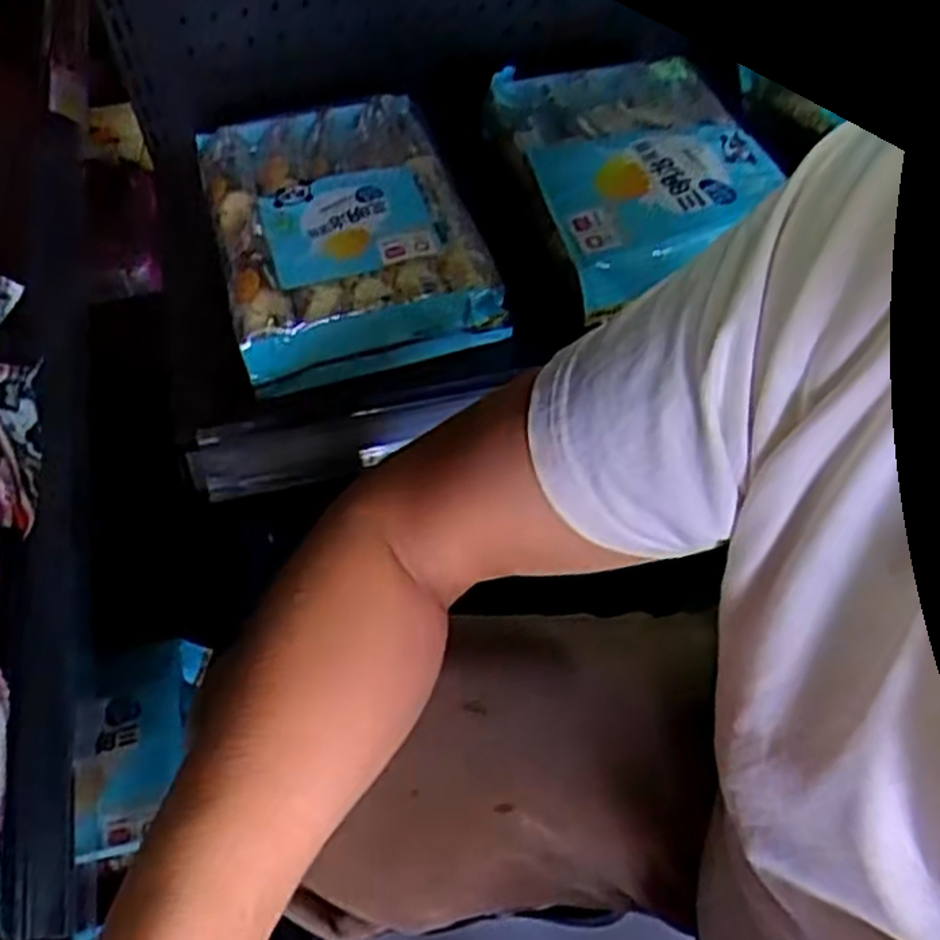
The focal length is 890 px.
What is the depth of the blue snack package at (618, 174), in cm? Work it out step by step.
Edge pixels: (505, 67), (652, 287)
Actual size ≈ 21.1 cm
Size in the image = sqrt((652 - 505)^2 + (287 - 67)^2) = 265 px
Depth = focal length * actual size / size in the image = 890 * 21.1 / 265 = 70.9 cm
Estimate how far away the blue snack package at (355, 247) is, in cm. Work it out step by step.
Edge pixels: (319, 108), (380, 373)
Actual size ≈ 21.1 cm
Size in the image = sqrt((380 - 319)^2 + (373 - 108)^2) = 272 px
Depth = focal length * actual size / size in the image = 890 * 21.1 / 272 = 69.0 cm
